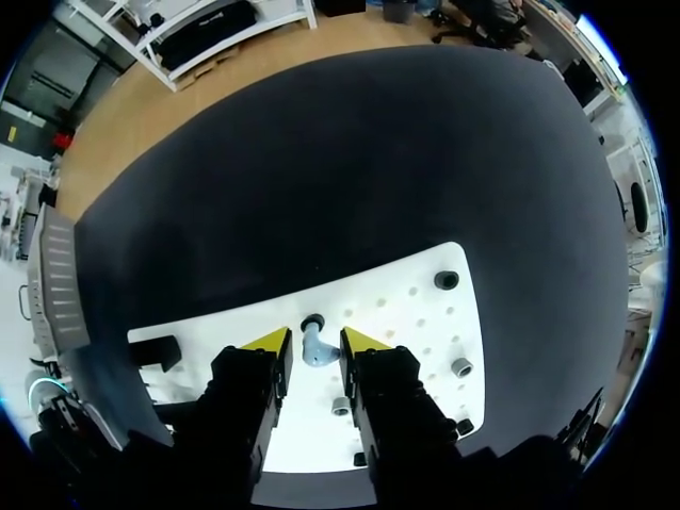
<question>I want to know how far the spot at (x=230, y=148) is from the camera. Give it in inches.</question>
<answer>That's 5.8 inches.</answer>
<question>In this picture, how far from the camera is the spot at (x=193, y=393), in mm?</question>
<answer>It's 132 millimetres away.</answer>
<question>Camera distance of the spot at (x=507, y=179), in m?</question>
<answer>0.134 metres, roughly.</answer>
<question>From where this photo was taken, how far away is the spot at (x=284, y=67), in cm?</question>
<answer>Estimated at 97.1 centimetres.</answer>
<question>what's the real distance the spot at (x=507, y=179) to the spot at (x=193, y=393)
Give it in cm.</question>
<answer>roughly 30.7 centimetres</answer>
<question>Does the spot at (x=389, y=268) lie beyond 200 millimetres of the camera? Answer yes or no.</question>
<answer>No</answer>
